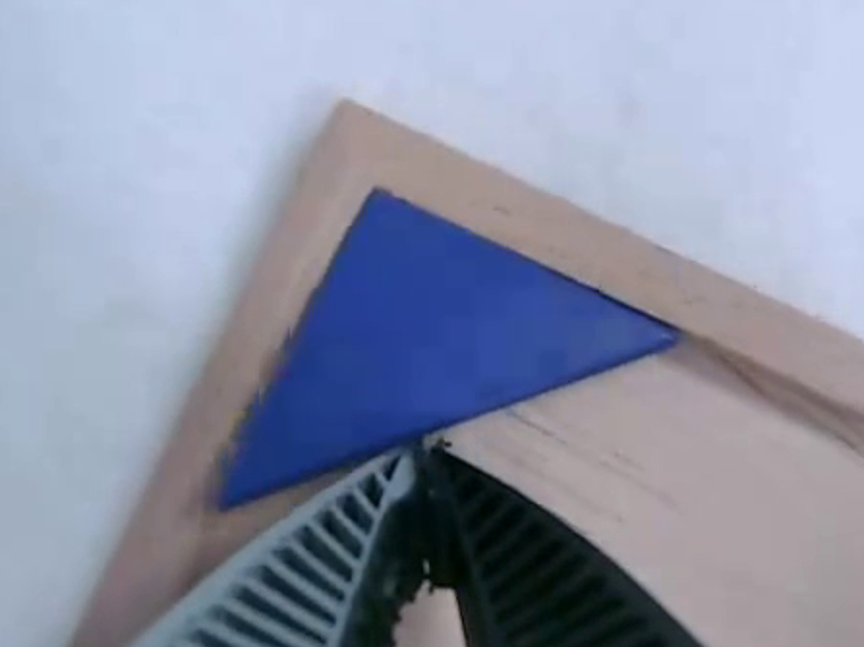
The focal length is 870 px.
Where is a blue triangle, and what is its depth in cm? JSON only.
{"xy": [420, 340], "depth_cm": 12.4}
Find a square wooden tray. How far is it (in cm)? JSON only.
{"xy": [824, 365], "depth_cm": 13.1}
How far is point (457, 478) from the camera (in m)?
0.116
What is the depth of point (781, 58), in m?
0.132
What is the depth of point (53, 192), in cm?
12.5
